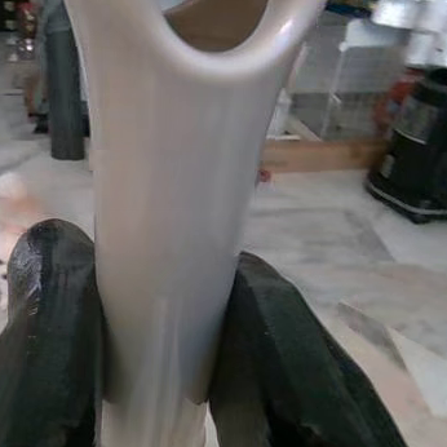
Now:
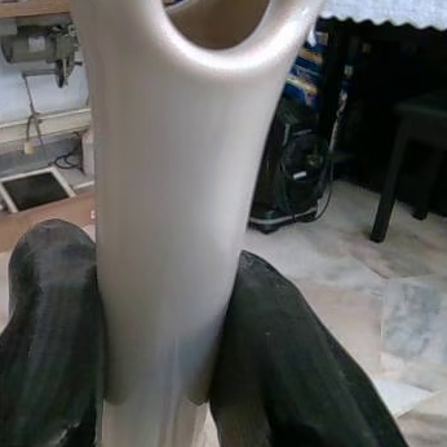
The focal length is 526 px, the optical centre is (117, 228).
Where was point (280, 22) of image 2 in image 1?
on the gripper
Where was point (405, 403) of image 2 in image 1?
out of view
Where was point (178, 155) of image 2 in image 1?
moved
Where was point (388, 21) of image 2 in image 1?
out of view
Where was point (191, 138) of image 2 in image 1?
moved
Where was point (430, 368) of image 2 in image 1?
out of view
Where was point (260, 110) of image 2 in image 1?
on the gripper
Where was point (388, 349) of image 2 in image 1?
out of view
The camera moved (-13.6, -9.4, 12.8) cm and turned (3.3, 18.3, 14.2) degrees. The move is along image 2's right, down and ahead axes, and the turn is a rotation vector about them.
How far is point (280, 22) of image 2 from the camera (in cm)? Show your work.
Same point in image 1: it moves with the camera, so can't triangulate
Depth by eye ≈ 6.2 cm
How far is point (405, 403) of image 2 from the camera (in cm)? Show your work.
Same point in image 1: out of view, so can't triangulate
Depth by eye ≈ 109.8 cm
